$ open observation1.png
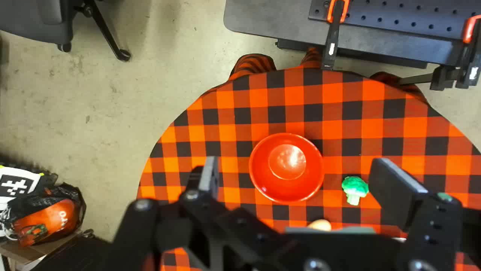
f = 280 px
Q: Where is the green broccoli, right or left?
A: Right.
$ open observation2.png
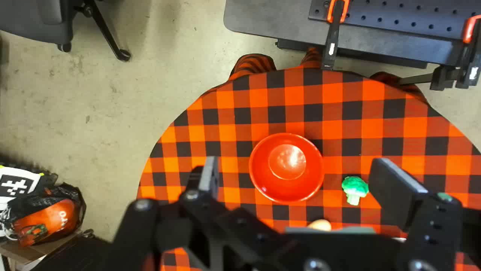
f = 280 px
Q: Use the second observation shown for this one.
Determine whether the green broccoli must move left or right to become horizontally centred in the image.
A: Left.
